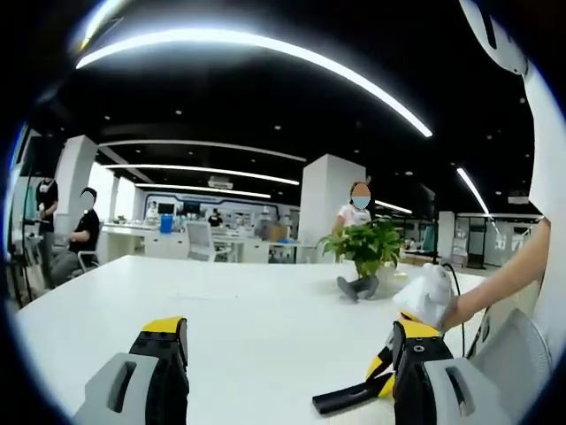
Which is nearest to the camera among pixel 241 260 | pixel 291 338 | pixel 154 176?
pixel 291 338

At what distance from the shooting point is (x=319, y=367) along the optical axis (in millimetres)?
266

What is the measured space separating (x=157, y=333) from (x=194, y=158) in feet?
15.558

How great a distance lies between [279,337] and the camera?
0.368 meters

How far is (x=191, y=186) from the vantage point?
4725 millimetres

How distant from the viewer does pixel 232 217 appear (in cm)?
505.8

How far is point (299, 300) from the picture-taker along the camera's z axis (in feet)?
2.002

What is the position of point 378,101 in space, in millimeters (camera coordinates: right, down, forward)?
(1047, -1553, 1723)

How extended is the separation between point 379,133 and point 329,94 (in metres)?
1.106

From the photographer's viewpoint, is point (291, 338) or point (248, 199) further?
point (248, 199)

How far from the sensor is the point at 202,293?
1.830ft

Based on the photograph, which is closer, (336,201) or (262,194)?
(336,201)

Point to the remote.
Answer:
(347, 397)

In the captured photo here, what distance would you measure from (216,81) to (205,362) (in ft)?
8.007

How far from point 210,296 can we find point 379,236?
66.3 centimetres

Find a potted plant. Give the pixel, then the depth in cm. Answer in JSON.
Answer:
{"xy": [365, 249], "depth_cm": 69.4}

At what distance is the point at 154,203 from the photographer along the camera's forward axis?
4.263 meters

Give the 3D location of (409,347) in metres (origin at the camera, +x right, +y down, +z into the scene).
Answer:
(0.057, 0.058, 0.065)

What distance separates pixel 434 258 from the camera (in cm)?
139.8
